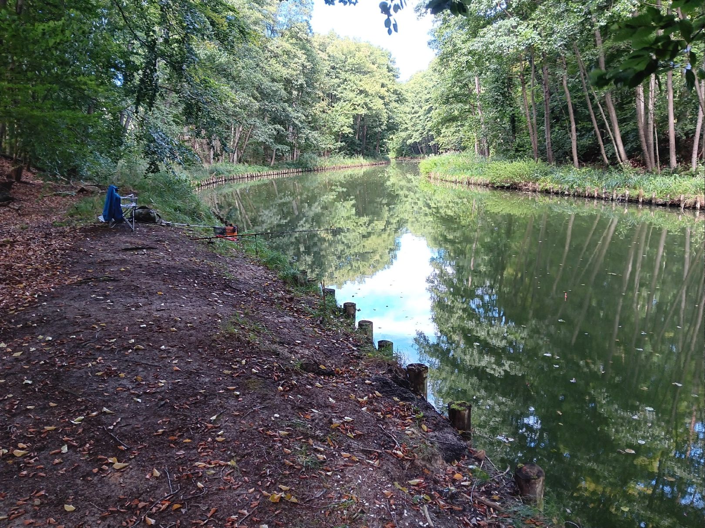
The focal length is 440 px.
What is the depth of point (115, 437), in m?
3.086
